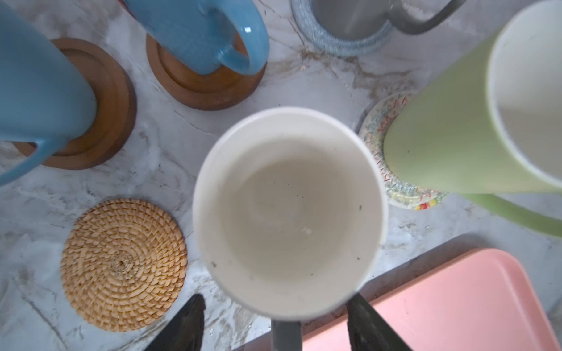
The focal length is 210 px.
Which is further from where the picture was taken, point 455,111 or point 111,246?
point 111,246

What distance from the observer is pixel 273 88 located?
0.19 m

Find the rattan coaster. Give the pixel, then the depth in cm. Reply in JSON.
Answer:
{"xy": [123, 266], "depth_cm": 16.2}

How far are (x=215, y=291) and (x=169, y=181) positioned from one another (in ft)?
0.32

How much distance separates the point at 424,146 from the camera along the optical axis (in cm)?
12.5

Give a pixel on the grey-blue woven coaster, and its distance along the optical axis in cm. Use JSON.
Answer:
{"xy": [334, 44], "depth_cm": 19.5}

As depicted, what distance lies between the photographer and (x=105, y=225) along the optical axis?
6.48 inches

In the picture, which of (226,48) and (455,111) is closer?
(455,111)

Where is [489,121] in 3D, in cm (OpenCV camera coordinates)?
(8.0, -1.9, 8.3)

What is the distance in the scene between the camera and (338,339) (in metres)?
0.17

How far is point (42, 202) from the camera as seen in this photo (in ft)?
0.55

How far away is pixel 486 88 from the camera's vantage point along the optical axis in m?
0.09

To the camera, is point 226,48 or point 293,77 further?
point 293,77

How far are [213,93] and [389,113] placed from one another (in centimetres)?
15.4

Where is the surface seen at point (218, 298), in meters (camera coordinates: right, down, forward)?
(-0.053, 0.097, 0.170)

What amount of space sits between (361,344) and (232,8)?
142 mm

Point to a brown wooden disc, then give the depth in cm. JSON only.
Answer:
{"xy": [206, 83], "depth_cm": 17.8}

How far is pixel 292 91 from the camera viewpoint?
0.634ft

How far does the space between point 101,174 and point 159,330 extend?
0.13 meters

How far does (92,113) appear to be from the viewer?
0.17m

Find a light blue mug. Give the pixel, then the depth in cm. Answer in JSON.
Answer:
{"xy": [187, 28], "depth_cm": 11.8}

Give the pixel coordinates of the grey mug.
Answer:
(286, 211)
